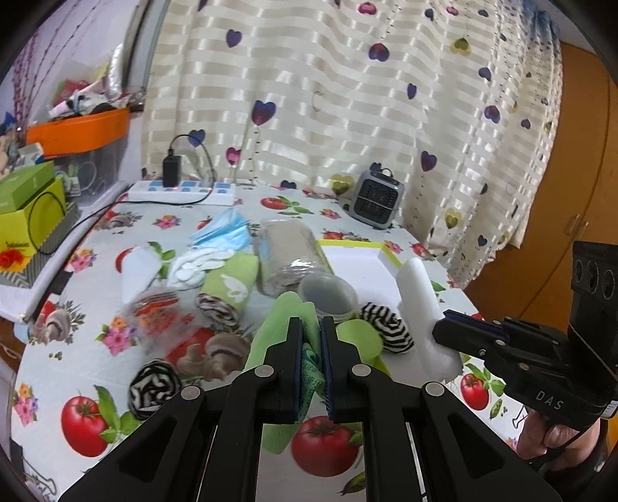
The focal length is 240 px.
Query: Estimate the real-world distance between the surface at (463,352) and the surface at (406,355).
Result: 18.2 cm
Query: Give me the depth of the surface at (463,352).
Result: 12.5 cm
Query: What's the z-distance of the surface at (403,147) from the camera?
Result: 62.8 cm
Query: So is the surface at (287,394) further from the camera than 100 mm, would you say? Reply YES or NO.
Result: NO
